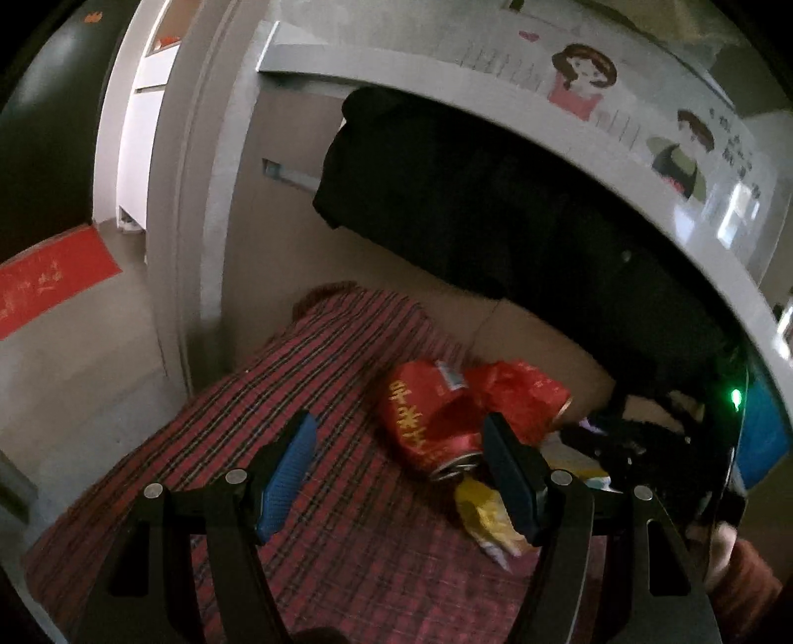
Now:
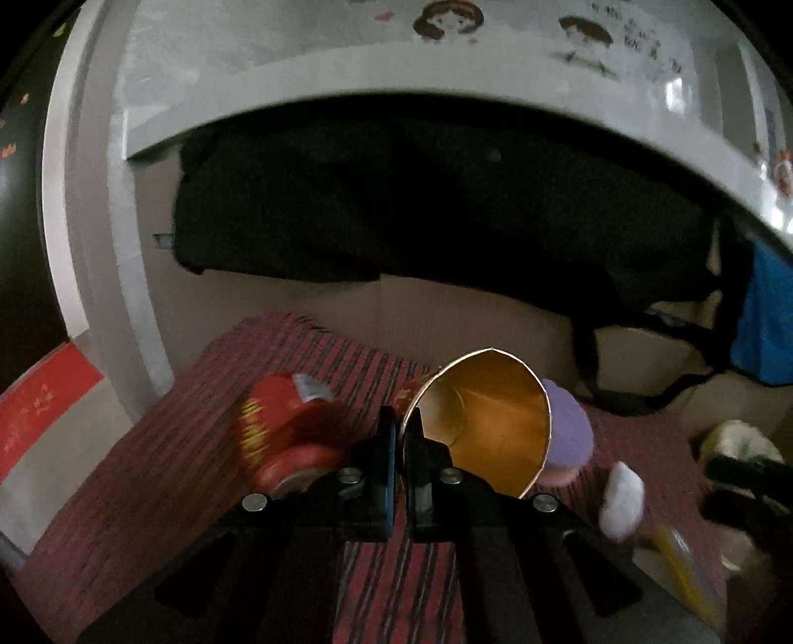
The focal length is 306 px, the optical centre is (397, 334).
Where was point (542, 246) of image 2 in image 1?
[625, 329]
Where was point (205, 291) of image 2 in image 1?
[310, 238]
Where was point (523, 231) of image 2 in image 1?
[619, 314]
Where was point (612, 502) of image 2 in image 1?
hidden
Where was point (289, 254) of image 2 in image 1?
[439, 252]
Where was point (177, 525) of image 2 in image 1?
[316, 482]
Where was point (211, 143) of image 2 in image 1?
[390, 111]
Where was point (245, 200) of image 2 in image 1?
[416, 186]
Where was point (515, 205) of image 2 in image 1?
[622, 295]
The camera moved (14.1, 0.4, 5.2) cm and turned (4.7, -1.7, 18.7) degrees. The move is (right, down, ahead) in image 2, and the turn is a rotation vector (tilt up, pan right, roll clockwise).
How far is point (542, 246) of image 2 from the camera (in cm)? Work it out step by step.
In image 1: (625, 329)
Lens distortion: too large to triangulate
Depth: about 22.7 cm
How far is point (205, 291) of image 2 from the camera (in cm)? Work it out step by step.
In image 1: (310, 238)
Lens distortion: too large to triangulate
Depth: about 39.9 cm
